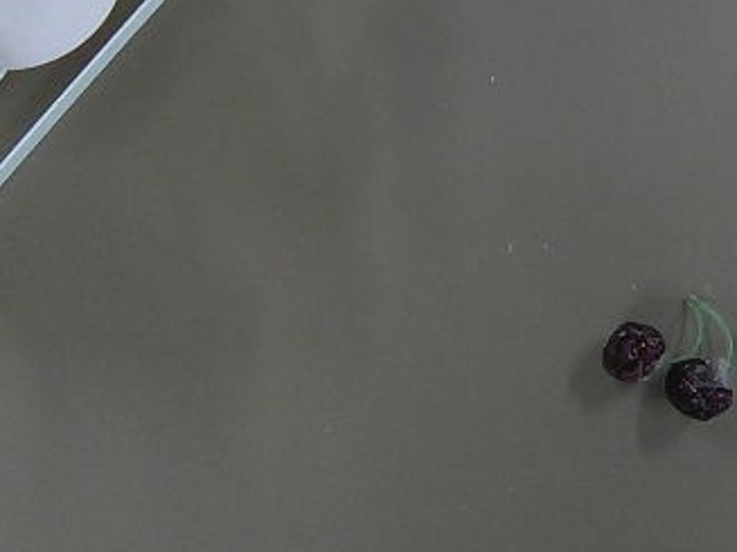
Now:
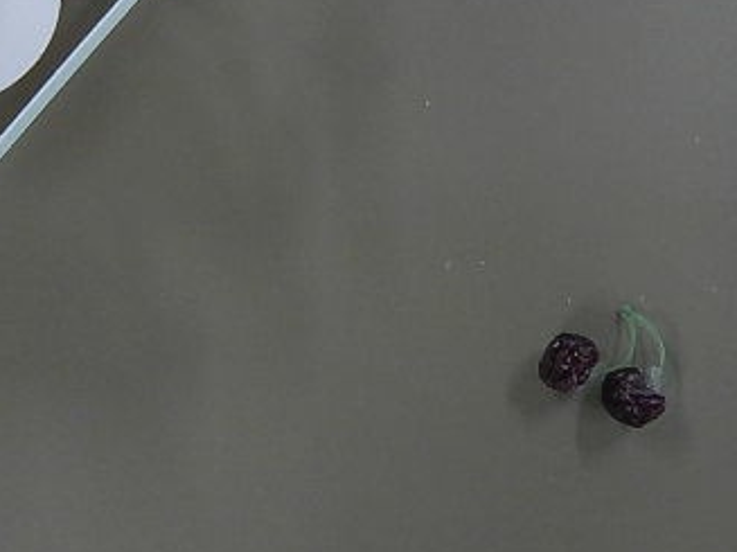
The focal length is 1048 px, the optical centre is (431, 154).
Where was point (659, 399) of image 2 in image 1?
[726, 393]
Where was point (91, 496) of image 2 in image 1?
[141, 471]
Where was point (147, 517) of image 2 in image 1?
[197, 494]
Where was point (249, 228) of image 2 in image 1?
[306, 203]
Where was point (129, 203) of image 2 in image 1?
[185, 174]
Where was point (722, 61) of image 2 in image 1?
out of view
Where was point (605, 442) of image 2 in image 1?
[668, 435]
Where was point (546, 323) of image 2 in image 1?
[611, 310]
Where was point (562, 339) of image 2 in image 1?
[628, 328]
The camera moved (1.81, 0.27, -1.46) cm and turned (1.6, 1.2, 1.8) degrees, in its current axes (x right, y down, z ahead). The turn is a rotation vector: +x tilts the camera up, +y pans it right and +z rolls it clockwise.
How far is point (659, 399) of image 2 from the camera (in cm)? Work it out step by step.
Match in image 1: (726, 393)
Lens distortion: small
Corrected for the turn = (726, 393) rotated by (-1.6, -1.2, -1.8) degrees = (712, 413)
Disparity in x = 712 − 659 = 53 px
Pixels from centre = 712 − 431 = 281 px
Depth = (focal length × move right − pixels from centre × move ahead) ÷ disparity = (1048 × 1.81 − 281 × (-1.46)) ÷ 53 = (1896.88 − (-410.26)) ÷ 53 = 2307.14 ÷ 53 = 43.5 cm
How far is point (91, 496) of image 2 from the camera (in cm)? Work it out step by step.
Match in image 1: (141, 471)
Lens distortion: small
Corrected for the turn = (141, 471) rotated by (-1.6, -1.2, -1.8) degrees = (125, 515)
Disparity in x = 125 − 91 = 34 px
Pixels from centre = 125 − 431 = -306 px
Depth = (focal length × move right − pixels from centre × move ahead) ÷ disparity = (1048 × 1.81 − (-306) × (-1.46)) ÷ 34 = (1896.88 − 446.76) ÷ 34 = 1450.12 ÷ 34 = 42.7 cm
